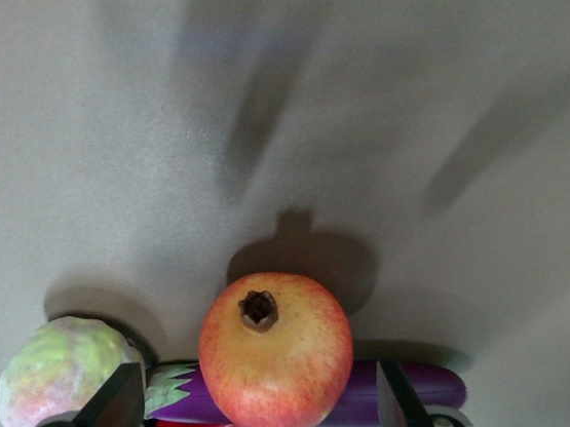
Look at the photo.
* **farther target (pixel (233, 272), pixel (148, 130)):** pixel (233, 272)
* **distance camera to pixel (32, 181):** 184 millimeters
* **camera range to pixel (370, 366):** 247 millimeters
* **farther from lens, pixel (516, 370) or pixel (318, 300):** pixel (516, 370)
